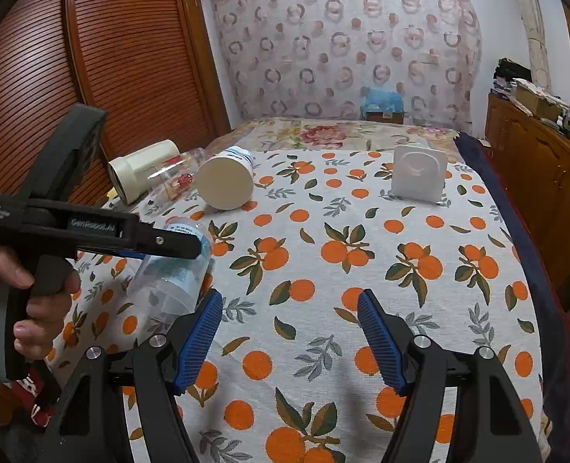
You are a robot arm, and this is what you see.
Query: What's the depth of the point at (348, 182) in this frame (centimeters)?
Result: 29.7 cm.
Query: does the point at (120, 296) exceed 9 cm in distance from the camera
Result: Yes.
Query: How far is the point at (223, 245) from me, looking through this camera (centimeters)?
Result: 24.7 cm.
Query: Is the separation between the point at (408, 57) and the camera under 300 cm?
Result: Yes.
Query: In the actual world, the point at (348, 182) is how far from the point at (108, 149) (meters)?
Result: 0.977 m.
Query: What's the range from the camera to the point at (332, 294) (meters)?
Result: 0.182 m.
